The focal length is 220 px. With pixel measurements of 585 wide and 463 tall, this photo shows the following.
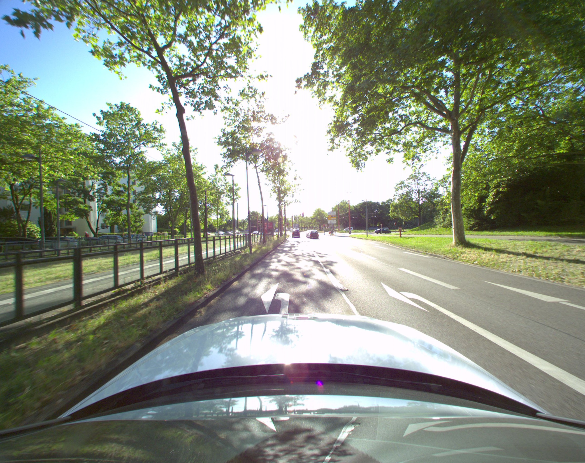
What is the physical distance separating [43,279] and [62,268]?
2996 mm

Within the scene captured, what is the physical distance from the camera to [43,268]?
994 centimetres

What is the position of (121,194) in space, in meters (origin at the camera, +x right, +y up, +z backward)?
(-30.52, 6.20, -38.12)

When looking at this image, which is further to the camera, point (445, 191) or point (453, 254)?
point (445, 191)

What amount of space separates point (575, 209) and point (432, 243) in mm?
13647

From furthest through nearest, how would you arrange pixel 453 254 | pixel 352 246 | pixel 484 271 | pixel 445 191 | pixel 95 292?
pixel 352 246 → pixel 445 191 → pixel 453 254 → pixel 484 271 → pixel 95 292

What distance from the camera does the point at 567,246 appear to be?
945 cm

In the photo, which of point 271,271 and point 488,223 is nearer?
point 271,271

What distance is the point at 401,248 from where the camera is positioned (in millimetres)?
17380

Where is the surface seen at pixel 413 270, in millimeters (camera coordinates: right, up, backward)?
(4387, -1500, -8237)

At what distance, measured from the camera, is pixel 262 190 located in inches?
724

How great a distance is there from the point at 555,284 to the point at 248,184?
12.7m

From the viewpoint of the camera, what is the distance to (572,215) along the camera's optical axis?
17518mm

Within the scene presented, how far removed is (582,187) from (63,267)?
3512 centimetres

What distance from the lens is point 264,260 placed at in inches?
434

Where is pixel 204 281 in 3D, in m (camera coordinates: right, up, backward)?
(-2.34, -1.29, -5.57)

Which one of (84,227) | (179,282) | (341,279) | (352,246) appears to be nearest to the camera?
(179,282)

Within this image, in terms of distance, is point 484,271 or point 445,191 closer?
point 484,271

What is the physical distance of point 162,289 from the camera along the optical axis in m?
4.83

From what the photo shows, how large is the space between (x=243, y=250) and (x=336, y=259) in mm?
4952

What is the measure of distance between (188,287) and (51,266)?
34.8ft

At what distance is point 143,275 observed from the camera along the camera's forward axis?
5.90m

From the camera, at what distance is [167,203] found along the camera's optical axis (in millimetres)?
39565
